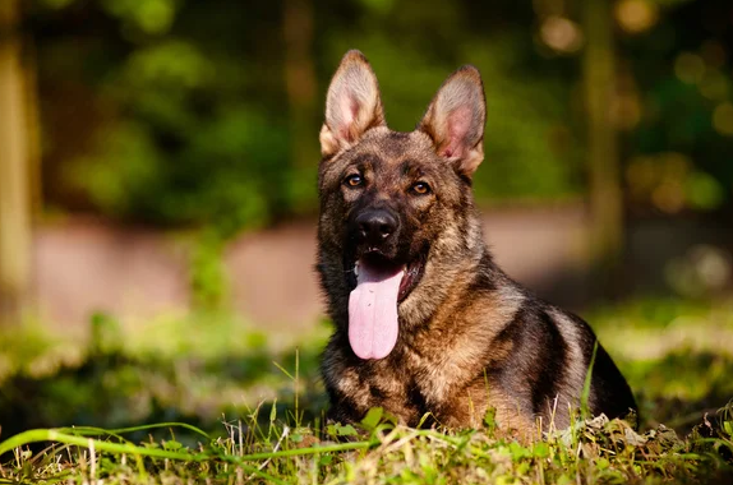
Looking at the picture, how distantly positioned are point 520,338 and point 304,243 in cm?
1054

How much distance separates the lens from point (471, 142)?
4.68 meters

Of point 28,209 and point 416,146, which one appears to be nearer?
point 416,146

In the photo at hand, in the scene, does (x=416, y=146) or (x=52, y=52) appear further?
(x=52, y=52)

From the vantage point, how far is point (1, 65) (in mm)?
12960

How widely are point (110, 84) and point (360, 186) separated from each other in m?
11.7

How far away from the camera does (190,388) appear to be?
6235 mm

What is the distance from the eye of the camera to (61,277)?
13.7 meters

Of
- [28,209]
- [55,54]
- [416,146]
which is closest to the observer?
[416,146]

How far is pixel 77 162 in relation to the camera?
1561 cm

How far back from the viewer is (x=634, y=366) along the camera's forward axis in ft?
21.6

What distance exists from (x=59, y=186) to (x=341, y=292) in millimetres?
13778

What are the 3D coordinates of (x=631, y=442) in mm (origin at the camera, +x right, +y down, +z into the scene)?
(1011, 763, 3298)

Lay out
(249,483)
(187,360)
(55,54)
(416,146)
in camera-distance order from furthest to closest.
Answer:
(55,54), (187,360), (416,146), (249,483)

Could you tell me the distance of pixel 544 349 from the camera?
4100 millimetres

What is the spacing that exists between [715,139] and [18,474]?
41.8 feet

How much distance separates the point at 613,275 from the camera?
13973mm

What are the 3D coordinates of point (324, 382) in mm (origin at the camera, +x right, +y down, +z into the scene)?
(-202, 679, 4191)

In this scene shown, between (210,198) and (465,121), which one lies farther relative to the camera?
(210,198)

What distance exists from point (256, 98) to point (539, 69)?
5.49 m

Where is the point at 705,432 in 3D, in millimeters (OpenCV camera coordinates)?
(1691, 946, 4310)

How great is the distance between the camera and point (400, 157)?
4524 mm

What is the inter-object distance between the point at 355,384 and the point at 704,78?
11.8 meters
